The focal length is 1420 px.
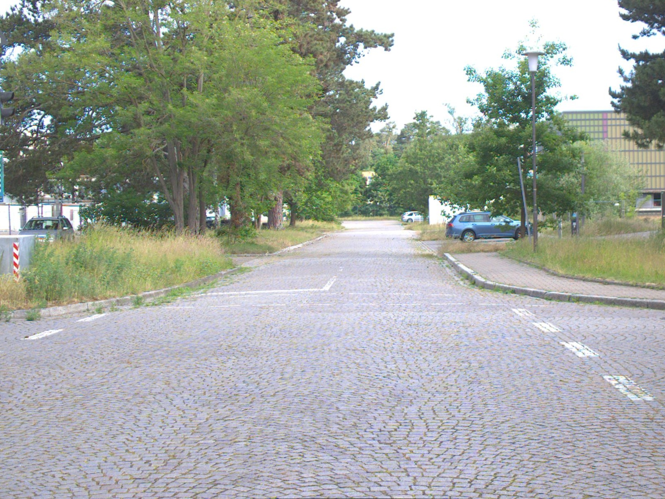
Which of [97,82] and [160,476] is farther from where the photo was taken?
[97,82]

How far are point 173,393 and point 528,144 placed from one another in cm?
3819

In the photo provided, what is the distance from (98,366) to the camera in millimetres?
13562

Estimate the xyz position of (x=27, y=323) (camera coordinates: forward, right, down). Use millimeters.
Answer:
(19323, -4123, 994)

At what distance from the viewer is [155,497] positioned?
7311 mm

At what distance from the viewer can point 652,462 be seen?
8218 mm

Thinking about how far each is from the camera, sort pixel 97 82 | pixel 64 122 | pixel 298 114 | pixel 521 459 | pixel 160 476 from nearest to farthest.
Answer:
1. pixel 160 476
2. pixel 521 459
3. pixel 298 114
4. pixel 97 82
5. pixel 64 122

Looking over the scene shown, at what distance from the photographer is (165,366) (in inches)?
525

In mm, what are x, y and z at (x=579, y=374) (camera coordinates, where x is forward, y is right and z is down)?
(12283, 2129, 1072)

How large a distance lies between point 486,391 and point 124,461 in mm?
3751

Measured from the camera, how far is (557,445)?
347 inches

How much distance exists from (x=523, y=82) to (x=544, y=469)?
142 ft

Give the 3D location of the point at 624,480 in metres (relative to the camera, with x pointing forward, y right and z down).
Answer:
(7.67, 1.58, 1.24)

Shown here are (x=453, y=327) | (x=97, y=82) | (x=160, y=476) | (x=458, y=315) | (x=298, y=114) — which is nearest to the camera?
(x=160, y=476)

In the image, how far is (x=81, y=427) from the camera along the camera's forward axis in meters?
9.70

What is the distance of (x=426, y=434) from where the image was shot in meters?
9.19

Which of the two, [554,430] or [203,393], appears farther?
[203,393]

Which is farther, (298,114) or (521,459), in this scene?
(298,114)

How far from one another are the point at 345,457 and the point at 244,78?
4415cm

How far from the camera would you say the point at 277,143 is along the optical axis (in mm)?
49455

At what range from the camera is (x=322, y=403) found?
1063cm

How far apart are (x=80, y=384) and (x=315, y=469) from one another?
4663 millimetres

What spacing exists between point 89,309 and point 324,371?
976 cm
